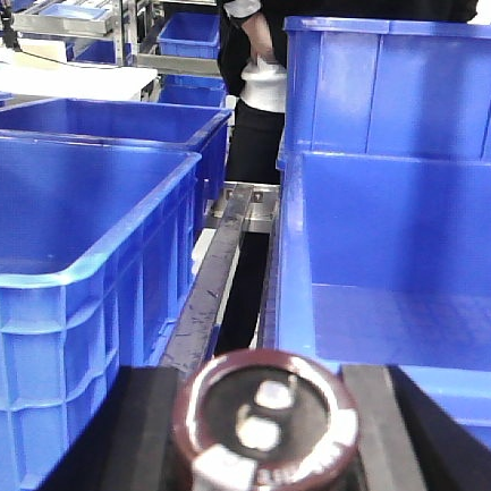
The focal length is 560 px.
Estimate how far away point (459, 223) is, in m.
0.637
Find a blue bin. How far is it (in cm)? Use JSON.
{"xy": [44, 252], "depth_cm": 68.8}
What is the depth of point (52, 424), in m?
0.309
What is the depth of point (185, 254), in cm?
58.5
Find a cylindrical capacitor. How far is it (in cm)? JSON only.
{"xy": [265, 422], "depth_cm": 8.7}
